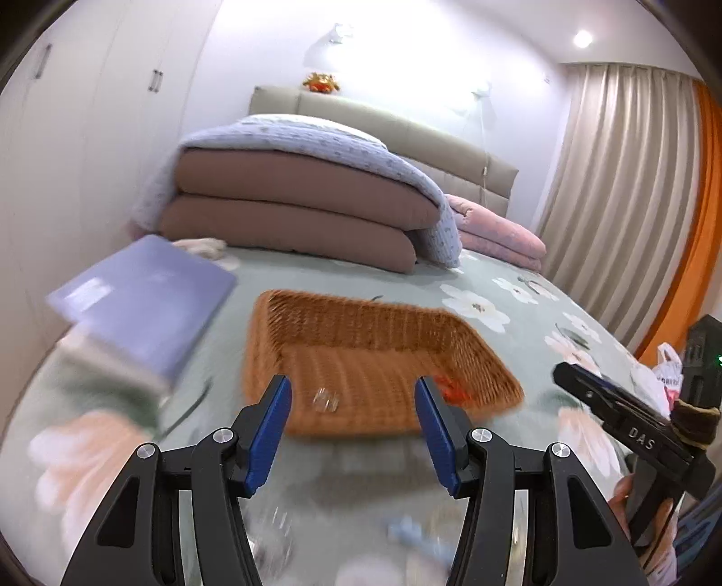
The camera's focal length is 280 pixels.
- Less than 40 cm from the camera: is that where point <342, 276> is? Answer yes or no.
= No
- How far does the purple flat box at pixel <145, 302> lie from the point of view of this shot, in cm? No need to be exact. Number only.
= 26
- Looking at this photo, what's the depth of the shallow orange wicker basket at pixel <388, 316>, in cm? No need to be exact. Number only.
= 37
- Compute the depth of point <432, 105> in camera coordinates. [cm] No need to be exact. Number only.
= 150
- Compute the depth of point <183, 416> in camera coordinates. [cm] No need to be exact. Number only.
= 21
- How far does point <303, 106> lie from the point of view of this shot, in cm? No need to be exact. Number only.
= 127
